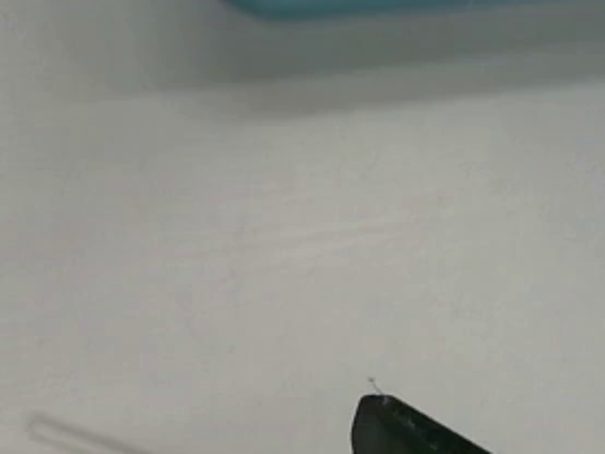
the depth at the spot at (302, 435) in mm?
363mm.
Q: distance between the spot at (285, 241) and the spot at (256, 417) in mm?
75mm.
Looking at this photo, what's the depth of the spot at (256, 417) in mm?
355mm.
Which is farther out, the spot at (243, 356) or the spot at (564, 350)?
The spot at (564, 350).
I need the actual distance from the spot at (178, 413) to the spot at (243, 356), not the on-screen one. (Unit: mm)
36mm.
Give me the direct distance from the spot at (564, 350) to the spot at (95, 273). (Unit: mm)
222mm.
